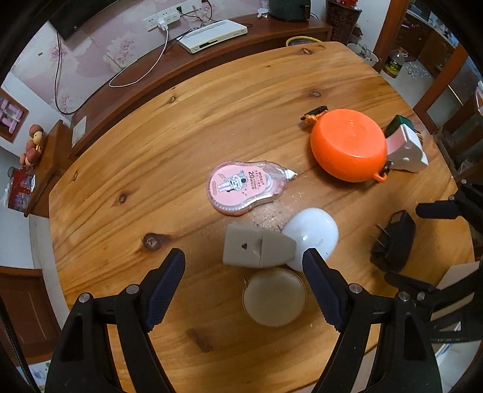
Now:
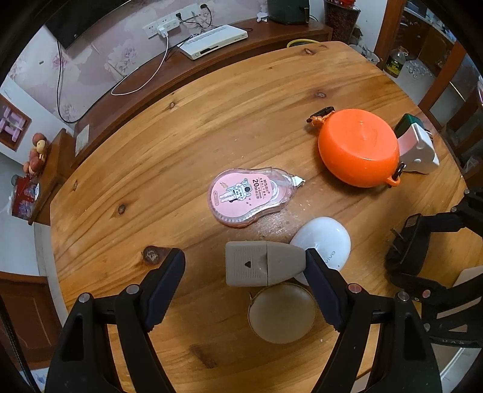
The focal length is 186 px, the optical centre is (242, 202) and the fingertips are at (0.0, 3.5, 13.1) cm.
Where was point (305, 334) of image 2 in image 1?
[296, 318]
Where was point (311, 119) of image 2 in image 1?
[305, 117]
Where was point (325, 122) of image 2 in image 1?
[318, 120]
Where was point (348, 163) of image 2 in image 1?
[338, 159]
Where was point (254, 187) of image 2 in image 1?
[249, 179]
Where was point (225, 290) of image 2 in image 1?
[220, 275]
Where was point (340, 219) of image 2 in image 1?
[329, 210]
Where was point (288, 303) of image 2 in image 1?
[280, 288]
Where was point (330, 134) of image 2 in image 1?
[322, 132]
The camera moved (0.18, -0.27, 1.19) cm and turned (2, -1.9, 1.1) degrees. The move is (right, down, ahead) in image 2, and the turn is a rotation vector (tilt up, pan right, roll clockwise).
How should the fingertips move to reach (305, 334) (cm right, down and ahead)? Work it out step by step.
Same point in image 1: (296, 318)
Lens distortion: too large to triangulate
Depth by eye ≈ 11.1 cm
Right of the camera ≈ 4.9 cm
Down from the camera ≈ 10.2 cm
From the fingertips = (right, down, depth) - fingertips = (4.9, 10.2, 11.1) - (0.0, 3.5, 13.1) = (4.9, 6.7, -2.0) cm
Would the fingertips close on that exact spot? no
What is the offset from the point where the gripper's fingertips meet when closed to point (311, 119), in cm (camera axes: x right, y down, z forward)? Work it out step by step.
Same point in image 1: (305, 117)
Lens distortion: too large to triangulate
Depth by eye ≈ 15.5 cm
Right of the camera ≈ 6.5 cm
Down from the camera ≈ -7.9 cm
From the fingertips = (right, down, depth) - fingertips = (6.5, -7.9, 15.5) - (0.0, 3.5, 13.1) = (6.5, -11.4, 2.4) cm
Would the fingertips close on that exact spot? no
